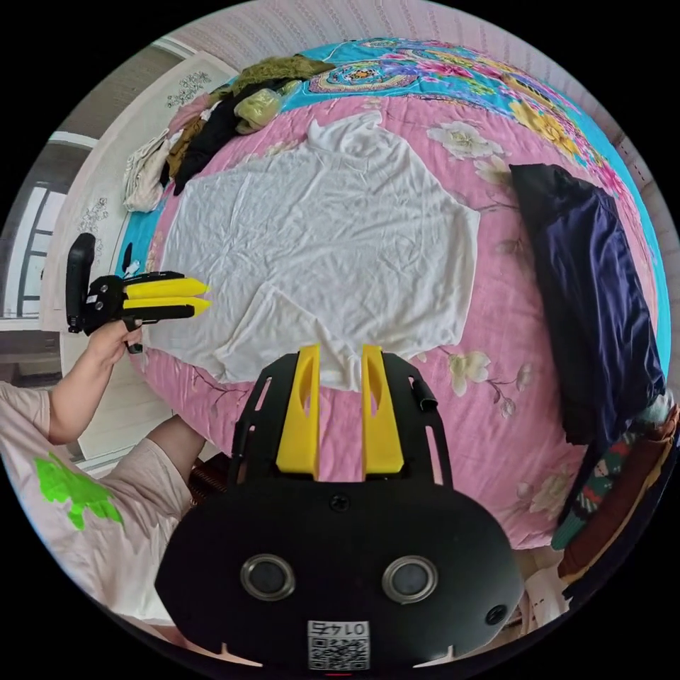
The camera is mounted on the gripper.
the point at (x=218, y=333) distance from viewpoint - 30.9 centimeters
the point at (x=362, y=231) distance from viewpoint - 23.7 centimeters
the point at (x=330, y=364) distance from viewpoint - 24.5 centimeters
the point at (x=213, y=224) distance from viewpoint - 31.4 centimeters
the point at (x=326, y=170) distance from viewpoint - 24.1 centimeters
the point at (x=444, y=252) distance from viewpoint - 20.2 centimeters
